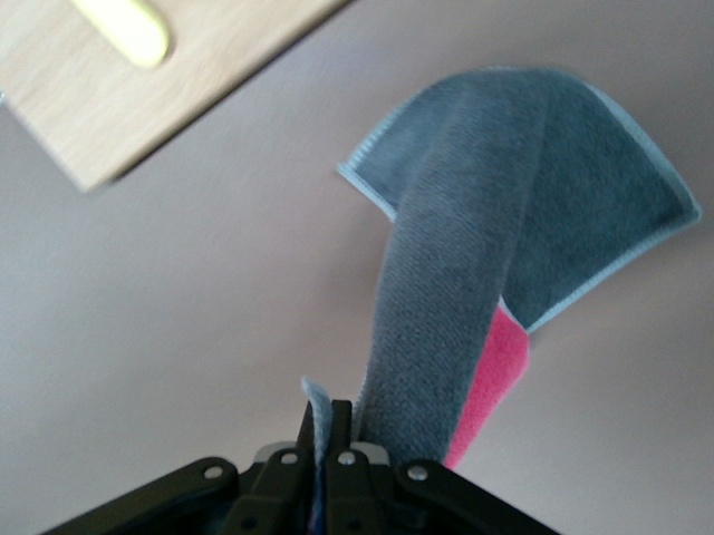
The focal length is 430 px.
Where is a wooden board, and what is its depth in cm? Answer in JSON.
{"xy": [97, 110], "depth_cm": 22.7}
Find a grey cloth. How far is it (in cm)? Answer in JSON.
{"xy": [521, 188], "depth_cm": 16.5}
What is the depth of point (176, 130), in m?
0.236
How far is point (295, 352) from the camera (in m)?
0.295
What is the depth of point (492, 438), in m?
0.311
